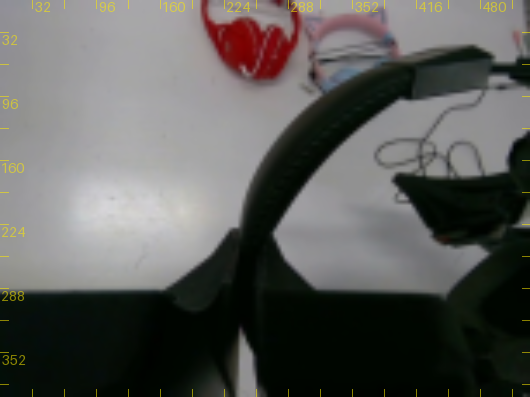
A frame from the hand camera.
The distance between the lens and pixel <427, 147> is 659 millimeters.
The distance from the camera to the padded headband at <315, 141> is 94 millimeters.
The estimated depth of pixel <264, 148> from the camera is 580 millimeters.
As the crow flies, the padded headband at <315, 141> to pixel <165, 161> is 482 millimeters.
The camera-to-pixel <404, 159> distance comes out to 644 millimeters.
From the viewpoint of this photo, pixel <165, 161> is 538 millimeters away.
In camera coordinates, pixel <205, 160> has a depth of 554 millimeters.
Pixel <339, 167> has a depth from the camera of 609 millimeters.
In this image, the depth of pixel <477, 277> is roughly 167 millimeters.
